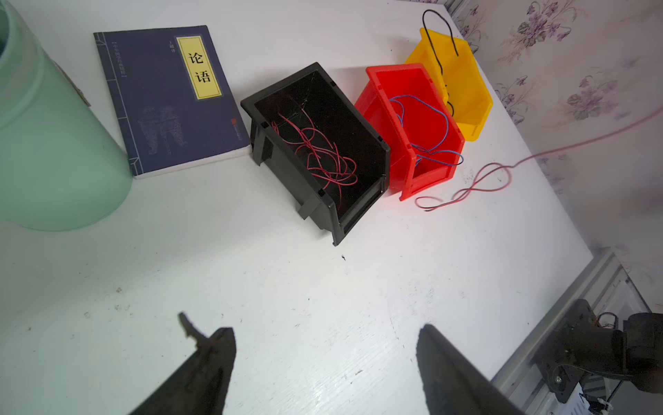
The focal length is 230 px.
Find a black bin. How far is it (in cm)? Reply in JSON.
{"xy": [307, 91], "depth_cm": 31.9}
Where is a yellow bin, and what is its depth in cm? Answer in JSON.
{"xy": [461, 88], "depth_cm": 46.5}
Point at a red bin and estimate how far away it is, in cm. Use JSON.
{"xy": [394, 80], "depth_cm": 37.0}
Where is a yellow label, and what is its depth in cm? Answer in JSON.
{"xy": [194, 54], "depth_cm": 31.4}
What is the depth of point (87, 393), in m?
0.20
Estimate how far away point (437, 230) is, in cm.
38.9
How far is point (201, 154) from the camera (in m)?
0.28
